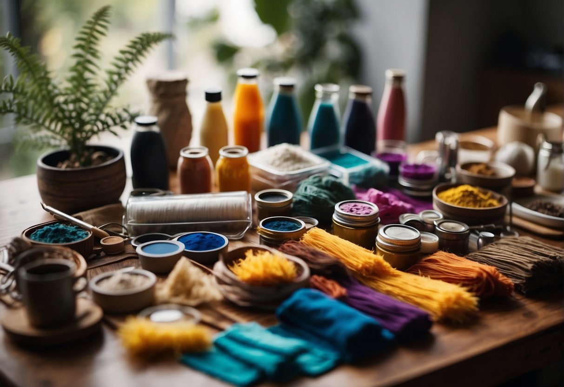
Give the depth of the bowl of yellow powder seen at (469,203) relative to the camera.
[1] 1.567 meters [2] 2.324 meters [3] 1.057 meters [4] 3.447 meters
1
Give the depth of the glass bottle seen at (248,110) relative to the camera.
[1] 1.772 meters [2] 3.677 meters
1
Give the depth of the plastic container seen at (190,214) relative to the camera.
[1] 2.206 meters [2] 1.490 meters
2
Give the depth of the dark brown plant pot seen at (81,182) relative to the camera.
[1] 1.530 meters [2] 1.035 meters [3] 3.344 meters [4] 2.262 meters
1
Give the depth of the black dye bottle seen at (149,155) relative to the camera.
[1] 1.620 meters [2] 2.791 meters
1
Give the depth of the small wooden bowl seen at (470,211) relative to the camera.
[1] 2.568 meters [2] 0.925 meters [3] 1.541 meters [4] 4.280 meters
3
